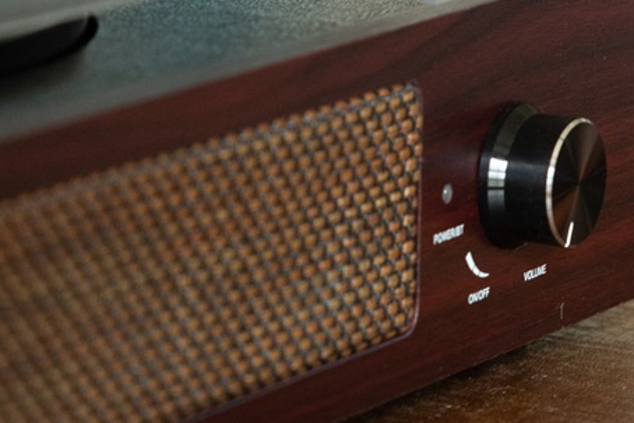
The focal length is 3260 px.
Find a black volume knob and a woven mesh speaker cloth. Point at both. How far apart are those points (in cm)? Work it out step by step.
Black volume knob: at (541, 179), depth ~ 72.4 cm
Woven mesh speaker cloth: at (99, 312), depth ~ 64.1 cm
Gap in the image plane ~ 9.6 cm
Depth gap = 72.4 - 64.1 = 8.3 cm
Straight-line distance = sqrt(gap in the image plane**2 + depth gap**2) = sqrt(9.6**2 + 8.3**2) = 12.7 cm
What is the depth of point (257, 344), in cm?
67.8
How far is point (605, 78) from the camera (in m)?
0.77
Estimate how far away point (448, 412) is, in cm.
74.2
